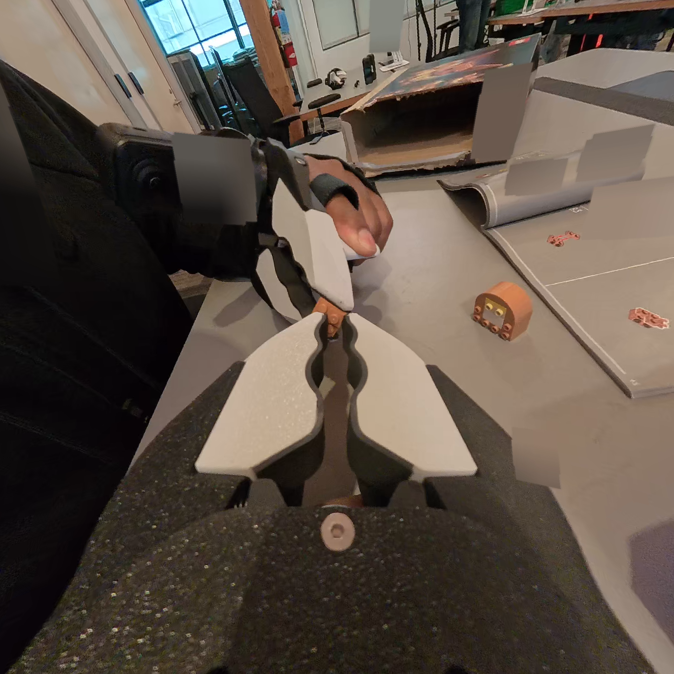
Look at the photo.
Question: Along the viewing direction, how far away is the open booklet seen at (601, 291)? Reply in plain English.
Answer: It's about 0.199 meters away.

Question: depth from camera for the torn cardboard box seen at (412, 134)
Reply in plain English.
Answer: It's about 0.531 meters away.

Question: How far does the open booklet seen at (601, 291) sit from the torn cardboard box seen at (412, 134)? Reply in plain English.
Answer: 0.483 meters or so.

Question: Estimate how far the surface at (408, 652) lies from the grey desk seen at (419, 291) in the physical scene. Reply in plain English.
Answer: Close to 0.237 meters.

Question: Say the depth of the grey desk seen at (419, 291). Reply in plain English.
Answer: Depth: 0.251 meters.

